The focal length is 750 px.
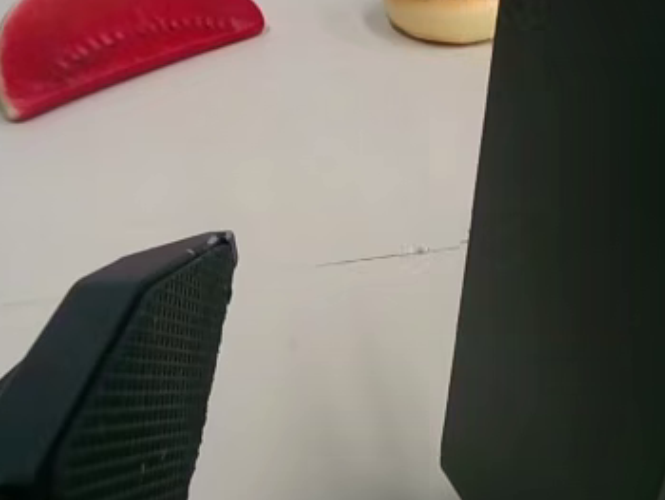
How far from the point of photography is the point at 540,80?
0.305ft

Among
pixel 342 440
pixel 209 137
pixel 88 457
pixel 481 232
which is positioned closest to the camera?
pixel 88 457

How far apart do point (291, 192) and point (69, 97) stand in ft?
0.425

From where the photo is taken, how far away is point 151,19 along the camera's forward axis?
1.199ft

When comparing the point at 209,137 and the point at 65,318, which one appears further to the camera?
the point at 209,137

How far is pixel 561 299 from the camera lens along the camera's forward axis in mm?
99

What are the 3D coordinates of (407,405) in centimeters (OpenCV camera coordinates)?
(1.9, 3.8, 18.8)

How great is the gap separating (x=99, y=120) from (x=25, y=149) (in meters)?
0.033

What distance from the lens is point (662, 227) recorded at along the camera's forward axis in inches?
3.11

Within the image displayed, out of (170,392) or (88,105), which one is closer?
(170,392)

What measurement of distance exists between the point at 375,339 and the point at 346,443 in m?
0.037

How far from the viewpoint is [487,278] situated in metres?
0.117

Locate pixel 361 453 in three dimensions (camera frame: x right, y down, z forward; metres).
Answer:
(0.007, 0.047, 0.177)

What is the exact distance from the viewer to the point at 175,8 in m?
0.374

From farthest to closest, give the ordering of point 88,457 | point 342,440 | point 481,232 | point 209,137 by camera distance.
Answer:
point 209,137, point 342,440, point 481,232, point 88,457

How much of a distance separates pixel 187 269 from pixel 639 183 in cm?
5.2

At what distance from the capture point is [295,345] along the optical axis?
209mm

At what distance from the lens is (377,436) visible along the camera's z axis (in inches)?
7.11

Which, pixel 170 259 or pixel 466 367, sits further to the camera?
pixel 466 367

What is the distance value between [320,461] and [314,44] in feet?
0.862

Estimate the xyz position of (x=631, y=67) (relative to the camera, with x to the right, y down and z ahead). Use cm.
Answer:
(3.3, -2.0, 7.8)

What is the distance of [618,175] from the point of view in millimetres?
83
